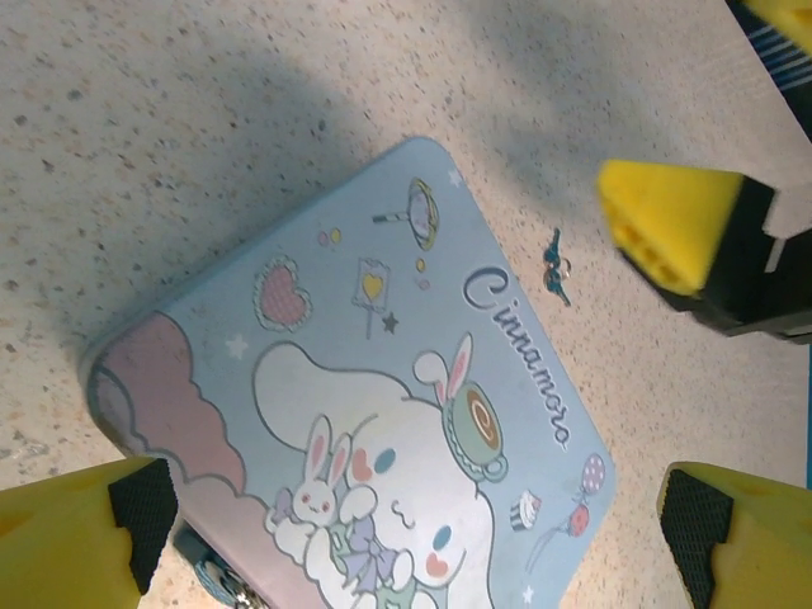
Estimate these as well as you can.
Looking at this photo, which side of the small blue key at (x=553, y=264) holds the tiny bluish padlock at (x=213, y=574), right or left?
left
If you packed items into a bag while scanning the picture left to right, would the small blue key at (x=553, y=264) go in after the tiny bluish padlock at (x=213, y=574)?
yes
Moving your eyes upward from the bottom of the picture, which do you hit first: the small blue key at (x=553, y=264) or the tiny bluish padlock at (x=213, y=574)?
the tiny bluish padlock
